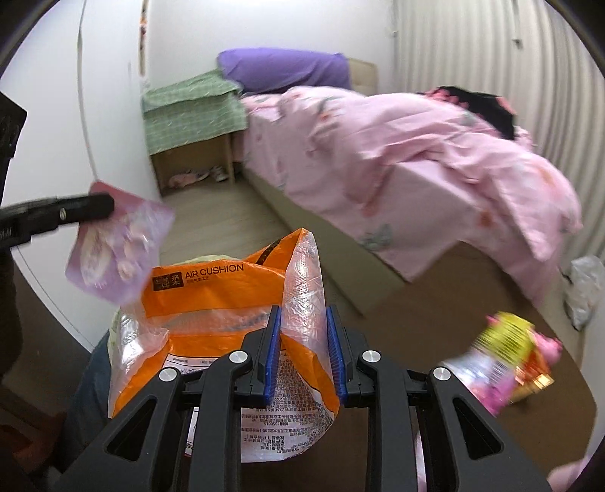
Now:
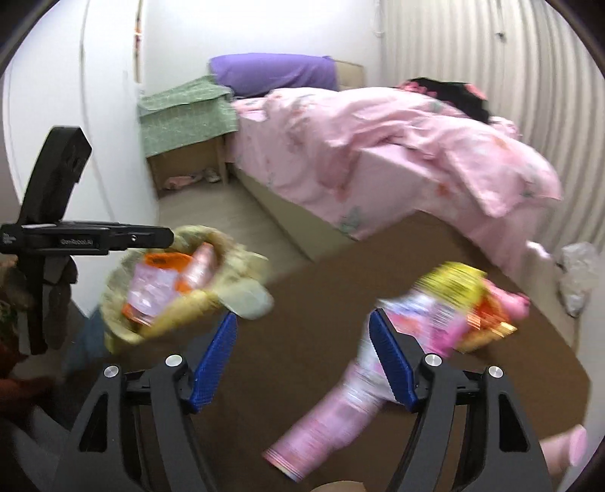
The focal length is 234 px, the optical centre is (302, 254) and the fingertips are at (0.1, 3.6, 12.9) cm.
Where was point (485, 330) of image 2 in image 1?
[528, 383]
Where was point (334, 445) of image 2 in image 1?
out of view
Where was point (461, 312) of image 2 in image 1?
[511, 368]
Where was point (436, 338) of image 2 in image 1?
[491, 397]
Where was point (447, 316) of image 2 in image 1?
[499, 373]
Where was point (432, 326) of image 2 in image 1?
[487, 384]
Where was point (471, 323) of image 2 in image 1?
[517, 378]
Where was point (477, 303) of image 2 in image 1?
[525, 359]
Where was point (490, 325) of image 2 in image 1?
[532, 378]
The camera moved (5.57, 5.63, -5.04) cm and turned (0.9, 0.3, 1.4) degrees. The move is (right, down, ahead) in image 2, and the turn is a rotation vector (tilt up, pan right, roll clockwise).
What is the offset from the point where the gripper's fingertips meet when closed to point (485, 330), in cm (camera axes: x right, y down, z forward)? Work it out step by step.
Same point in image 1: (528, 383)
Lens distortion: too large to triangulate
Depth by eye ~ 18.1 cm
Right of the camera ~ 19.3 cm
Down from the camera ~ 8.0 cm
Offset = (right, down, depth) - fingertips = (19.3, 8.0, 18.1) - (0.1, 3.6, 12.9) = (19.2, 4.4, 5.2) cm
Would closing now pinch that exact spot? no
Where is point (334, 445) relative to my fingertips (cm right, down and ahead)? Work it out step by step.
Same point in image 1: out of view, so can't triangulate
Depth by eye ~ 13.2 cm
Right of the camera ~ 2.4 cm
Down from the camera ~ 14.4 cm
Offset = (right, down, depth) - fingertips = (2.4, 14.4, 13.2) - (0.1, 3.6, 12.9) = (2.3, 10.8, 0.3) cm
Would closing now pinch that exact spot? no
